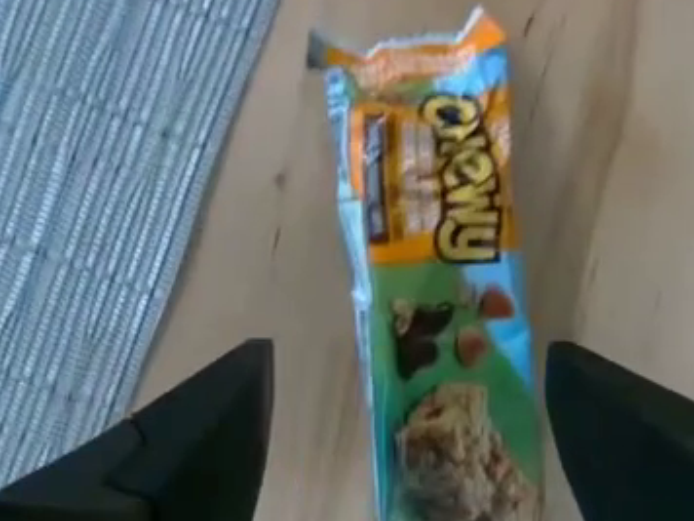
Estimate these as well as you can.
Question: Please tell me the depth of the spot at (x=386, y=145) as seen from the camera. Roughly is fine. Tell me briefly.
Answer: The camera is separated from the spot at (x=386, y=145) by 11 cm.

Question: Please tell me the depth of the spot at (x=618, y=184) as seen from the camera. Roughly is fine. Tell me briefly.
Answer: The camera is separated from the spot at (x=618, y=184) by 13 cm.

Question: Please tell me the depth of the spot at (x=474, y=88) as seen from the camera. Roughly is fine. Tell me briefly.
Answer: The camera is separated from the spot at (x=474, y=88) by 11 cm.

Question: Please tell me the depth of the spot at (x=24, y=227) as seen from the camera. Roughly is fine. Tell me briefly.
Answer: The camera is separated from the spot at (x=24, y=227) by 12 cm.

